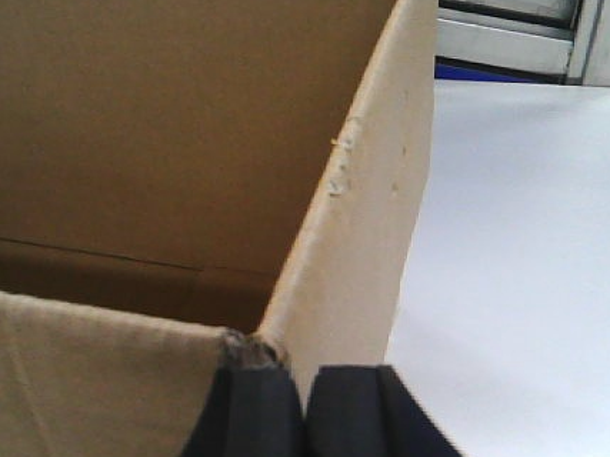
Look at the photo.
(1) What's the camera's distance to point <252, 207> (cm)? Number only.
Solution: 43.7
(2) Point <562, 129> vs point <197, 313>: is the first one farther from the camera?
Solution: Yes.
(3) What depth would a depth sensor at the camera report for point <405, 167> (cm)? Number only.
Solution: 26.2
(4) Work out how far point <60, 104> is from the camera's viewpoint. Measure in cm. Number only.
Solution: 41.6
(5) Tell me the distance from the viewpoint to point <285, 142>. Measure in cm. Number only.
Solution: 39.9
